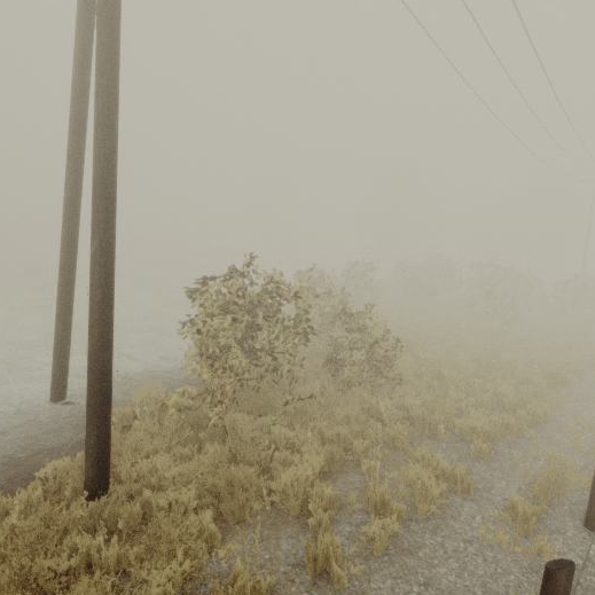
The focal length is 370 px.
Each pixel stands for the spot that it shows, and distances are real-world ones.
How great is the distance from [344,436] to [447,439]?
206 centimetres

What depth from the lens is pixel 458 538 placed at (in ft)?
15.1

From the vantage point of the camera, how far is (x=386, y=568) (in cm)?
412

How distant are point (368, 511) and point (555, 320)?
76.4 ft

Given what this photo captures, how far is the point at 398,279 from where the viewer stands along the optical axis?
98.4 feet

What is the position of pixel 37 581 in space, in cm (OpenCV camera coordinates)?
(-251, 275, 380)

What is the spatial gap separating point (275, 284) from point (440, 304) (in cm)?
1903

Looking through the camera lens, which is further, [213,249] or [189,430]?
[213,249]

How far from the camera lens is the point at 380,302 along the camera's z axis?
24.5 m

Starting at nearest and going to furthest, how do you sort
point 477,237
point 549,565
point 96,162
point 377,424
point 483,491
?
point 549,565, point 96,162, point 483,491, point 377,424, point 477,237

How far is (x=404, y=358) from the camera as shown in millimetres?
10405

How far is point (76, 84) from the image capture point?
5680 mm

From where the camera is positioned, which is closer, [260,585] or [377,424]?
[260,585]

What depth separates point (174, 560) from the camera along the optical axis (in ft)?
11.3

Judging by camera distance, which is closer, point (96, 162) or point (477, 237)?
point (96, 162)

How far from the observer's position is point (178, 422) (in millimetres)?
6343

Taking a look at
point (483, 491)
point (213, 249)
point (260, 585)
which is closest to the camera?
point (260, 585)

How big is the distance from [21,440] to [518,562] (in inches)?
296

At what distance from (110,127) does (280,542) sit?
17.3 feet

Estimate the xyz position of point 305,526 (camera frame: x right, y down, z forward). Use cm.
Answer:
(12, 286, 467)

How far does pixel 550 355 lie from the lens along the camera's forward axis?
1212 centimetres
